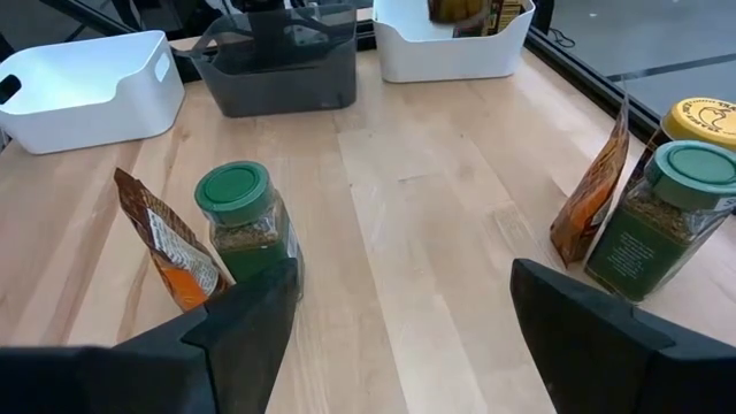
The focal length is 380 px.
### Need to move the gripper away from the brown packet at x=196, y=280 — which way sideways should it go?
right

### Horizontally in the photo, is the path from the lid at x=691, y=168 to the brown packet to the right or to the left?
left

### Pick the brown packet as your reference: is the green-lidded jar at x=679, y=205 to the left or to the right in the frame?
right

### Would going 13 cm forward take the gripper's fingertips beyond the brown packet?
yes

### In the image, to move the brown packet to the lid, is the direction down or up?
up

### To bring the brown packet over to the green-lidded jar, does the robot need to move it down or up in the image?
up

